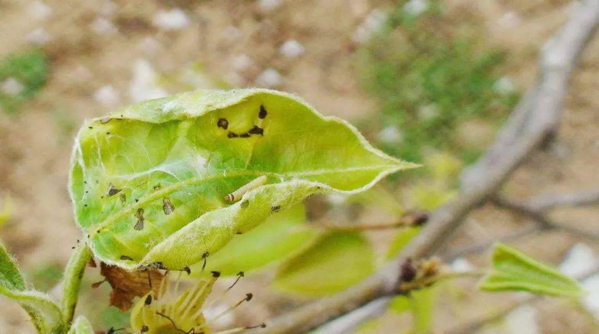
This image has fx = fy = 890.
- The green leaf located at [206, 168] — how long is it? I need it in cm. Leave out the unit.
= 4.8
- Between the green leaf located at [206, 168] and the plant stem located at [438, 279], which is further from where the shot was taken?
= plant stem
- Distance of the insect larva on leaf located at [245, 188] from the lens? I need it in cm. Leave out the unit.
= 12.2
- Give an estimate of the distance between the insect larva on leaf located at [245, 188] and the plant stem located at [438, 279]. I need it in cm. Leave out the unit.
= 8.3
